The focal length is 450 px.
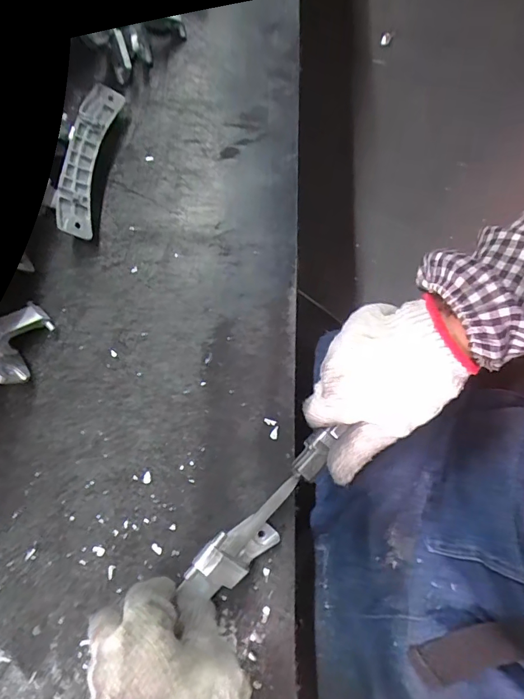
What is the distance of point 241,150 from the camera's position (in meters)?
0.442

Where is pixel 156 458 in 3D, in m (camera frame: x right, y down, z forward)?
(-0.090, 0.093, 0.383)

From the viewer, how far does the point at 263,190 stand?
0.439m

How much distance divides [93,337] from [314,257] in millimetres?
792

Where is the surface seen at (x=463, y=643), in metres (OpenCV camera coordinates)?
(0.162, 0.236, 0.361)

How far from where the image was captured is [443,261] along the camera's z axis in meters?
0.309

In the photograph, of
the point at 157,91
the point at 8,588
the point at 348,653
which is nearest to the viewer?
the point at 8,588

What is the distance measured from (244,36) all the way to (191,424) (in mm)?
392

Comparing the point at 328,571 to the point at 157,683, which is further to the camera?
the point at 328,571

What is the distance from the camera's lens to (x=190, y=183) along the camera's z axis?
437 mm

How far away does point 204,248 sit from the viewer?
0.423 meters

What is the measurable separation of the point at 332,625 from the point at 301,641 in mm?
36

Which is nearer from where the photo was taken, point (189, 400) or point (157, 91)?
point (189, 400)

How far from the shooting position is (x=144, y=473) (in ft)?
1.248

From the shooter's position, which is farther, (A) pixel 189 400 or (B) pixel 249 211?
(B) pixel 249 211

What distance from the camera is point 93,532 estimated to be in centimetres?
36.9

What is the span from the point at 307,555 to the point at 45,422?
278 millimetres

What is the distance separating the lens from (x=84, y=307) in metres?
0.411

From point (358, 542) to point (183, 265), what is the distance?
1.017ft

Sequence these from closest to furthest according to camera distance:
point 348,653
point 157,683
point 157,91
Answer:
point 157,683 → point 348,653 → point 157,91

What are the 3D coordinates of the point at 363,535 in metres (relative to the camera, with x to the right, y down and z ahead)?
(0.096, 0.178, 0.429)

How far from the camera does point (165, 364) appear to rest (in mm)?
399

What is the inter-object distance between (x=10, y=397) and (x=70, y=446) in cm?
7.0
